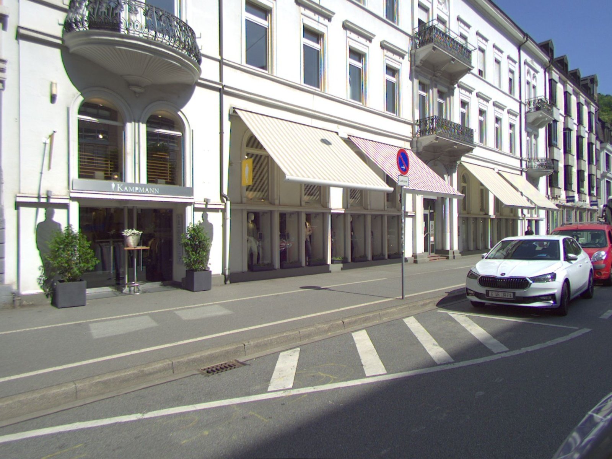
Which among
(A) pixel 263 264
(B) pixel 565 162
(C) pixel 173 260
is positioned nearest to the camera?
(C) pixel 173 260

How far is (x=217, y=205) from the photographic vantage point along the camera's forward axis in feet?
34.7

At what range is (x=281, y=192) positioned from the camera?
12390mm

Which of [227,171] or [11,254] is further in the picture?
[227,171]

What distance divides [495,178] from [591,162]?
91.1ft

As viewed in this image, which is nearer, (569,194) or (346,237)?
(346,237)

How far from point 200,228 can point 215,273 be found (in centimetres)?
154

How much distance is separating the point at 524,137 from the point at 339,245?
2002 centimetres

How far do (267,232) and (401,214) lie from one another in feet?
23.8

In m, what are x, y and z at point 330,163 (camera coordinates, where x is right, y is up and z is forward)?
(0.73, 1.91, 11.37)

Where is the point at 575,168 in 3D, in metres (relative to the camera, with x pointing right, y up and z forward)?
(25.25, 5.54, 36.34)

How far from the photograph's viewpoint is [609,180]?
4580 centimetres

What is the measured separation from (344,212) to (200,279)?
6.84m

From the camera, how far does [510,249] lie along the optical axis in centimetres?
931

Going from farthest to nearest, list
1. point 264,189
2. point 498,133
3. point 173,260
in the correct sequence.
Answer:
point 498,133, point 264,189, point 173,260

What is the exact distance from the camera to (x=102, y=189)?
28.0 feet

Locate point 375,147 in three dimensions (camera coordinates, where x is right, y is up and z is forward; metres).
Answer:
(2.64, 3.02, 14.67)

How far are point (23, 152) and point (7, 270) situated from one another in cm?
235

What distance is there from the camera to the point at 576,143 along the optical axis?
37024mm

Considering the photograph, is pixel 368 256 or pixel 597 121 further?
pixel 597 121

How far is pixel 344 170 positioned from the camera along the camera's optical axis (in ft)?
37.4

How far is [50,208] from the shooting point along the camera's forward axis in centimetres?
792

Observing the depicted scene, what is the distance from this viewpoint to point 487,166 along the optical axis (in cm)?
2259
